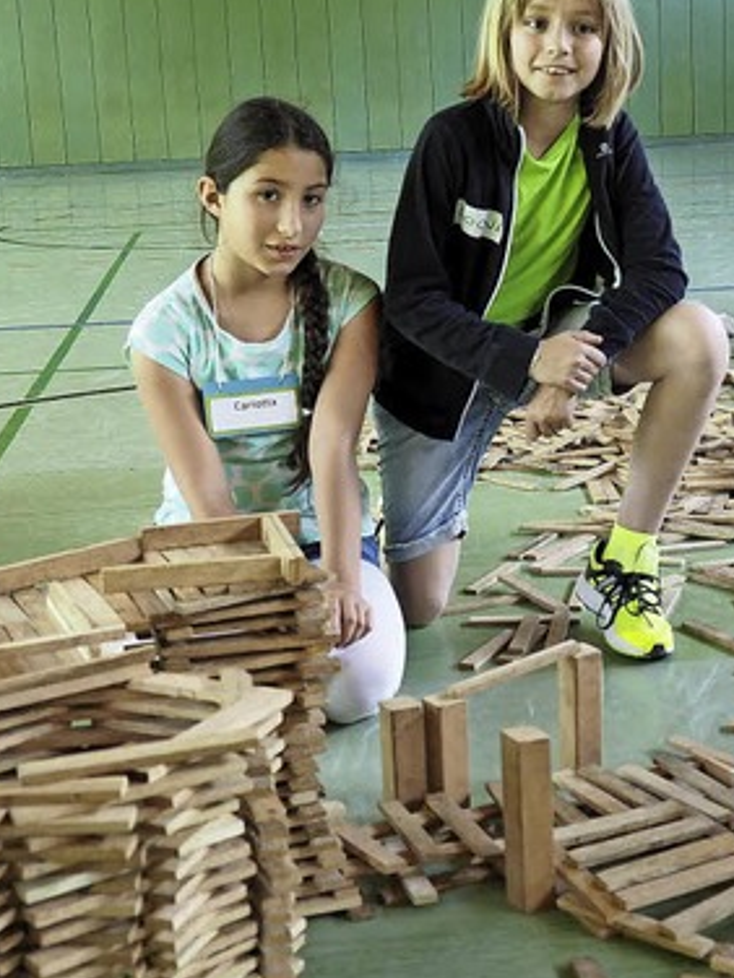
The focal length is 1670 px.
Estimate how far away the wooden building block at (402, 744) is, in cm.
286.9
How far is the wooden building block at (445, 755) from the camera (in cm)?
285.9
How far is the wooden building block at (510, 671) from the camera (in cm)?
311.1
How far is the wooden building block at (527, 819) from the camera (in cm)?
251.6
